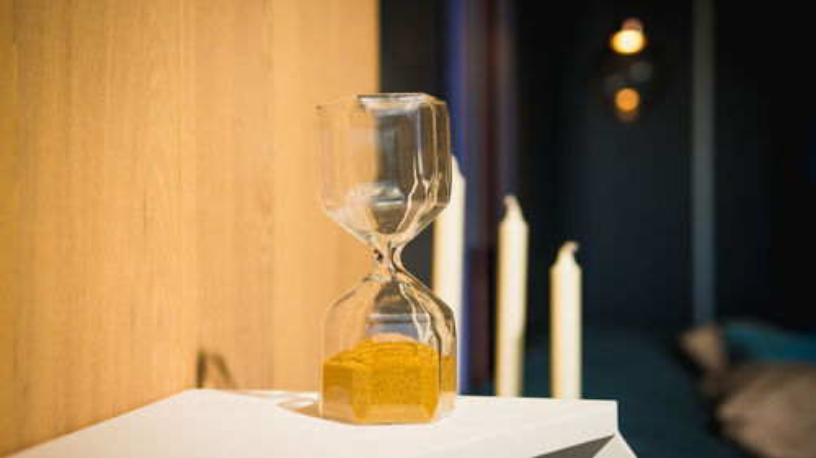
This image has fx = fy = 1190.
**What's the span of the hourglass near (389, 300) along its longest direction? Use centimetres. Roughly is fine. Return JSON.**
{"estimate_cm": 17}

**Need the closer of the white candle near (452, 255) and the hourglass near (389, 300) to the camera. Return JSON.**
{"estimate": "hourglass"}

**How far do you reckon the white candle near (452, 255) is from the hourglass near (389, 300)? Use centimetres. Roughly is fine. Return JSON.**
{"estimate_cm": 12}

